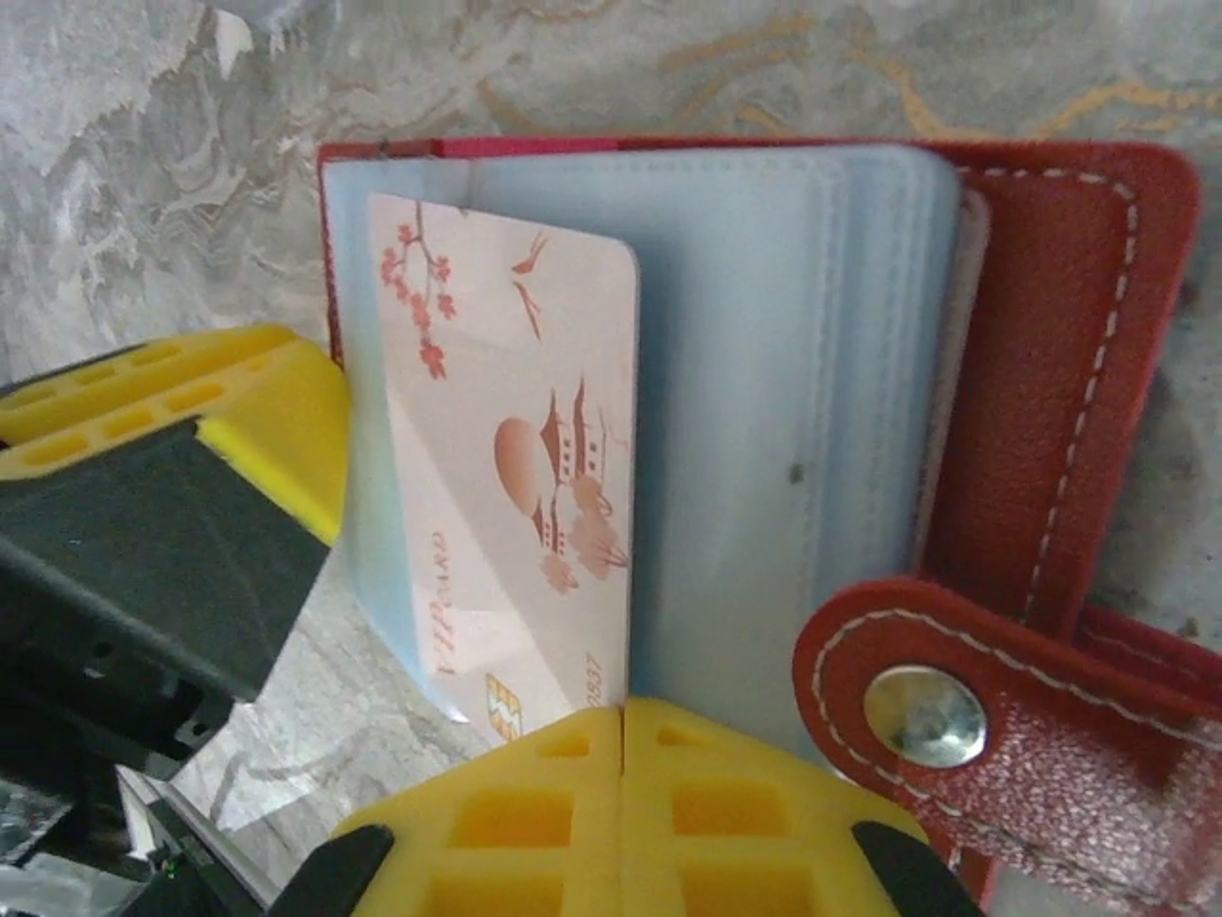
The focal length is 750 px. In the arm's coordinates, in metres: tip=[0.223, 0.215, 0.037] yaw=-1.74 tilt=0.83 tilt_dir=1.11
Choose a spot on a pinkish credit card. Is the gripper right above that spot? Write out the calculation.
Pinkish credit card: at (506, 516)
Where the gripper would land: (661, 718)
Gap right in the image ≈ -0.026 m
Gap up in the image ≈ 0.023 m
Image right, in the arm's axes = (cos(yaw), sin(yaw)) = (cos(-1.74), sin(-1.74)) = (-0.168, -0.986)
Image up, in the arm's axes = (-sin(yaw), cos(yaw)) = (0.986, -0.168)
Move = gap right × image right + gap up × image up = -0.026 × (-0.168, -0.986) + 0.023 × (0.986, -0.168) = (0.027, 0.022) m
Goal = tip + move = (0.223, 0.215) + (0.027, 0.022) = (0.250, 0.237) m
Distance to move = √(0.027² + 0.022²) = 0.035 m
Lined up (within 0.02 m)? 0.035 ≥ 0.02, so no
